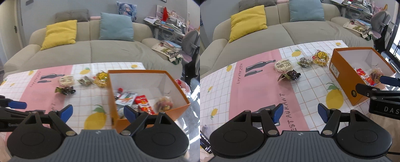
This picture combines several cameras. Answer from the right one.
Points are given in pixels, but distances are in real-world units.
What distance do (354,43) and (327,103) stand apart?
30.70 inches

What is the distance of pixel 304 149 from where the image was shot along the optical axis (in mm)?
45

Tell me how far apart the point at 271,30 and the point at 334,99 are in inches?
31.51

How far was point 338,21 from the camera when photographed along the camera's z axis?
1.008 meters

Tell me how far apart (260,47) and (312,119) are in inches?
22.10

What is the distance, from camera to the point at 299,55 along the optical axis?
0.490 m

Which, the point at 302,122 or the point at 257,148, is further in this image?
the point at 302,122

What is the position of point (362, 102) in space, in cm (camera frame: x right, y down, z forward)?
(24.6, 7.7, 30.8)

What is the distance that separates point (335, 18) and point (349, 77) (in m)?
1.273

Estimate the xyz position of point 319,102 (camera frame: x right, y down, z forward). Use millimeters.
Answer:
(66, 67, 318)

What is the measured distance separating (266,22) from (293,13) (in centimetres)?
34.4

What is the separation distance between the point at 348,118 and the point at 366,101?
315 mm

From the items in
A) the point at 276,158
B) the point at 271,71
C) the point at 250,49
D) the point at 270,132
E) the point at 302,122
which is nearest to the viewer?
the point at 276,158

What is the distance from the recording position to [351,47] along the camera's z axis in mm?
353

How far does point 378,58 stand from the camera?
1.182 ft

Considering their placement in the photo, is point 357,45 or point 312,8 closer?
point 357,45

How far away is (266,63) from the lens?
0.456 meters

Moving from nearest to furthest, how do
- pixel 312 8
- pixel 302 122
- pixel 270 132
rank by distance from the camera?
pixel 270 132 → pixel 302 122 → pixel 312 8

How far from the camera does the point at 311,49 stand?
531 mm

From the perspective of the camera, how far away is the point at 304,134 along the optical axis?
59 millimetres

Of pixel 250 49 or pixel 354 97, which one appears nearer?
pixel 354 97

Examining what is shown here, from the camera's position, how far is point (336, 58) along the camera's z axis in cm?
33.6

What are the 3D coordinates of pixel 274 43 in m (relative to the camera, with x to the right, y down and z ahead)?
(-0.188, -0.286, 0.599)
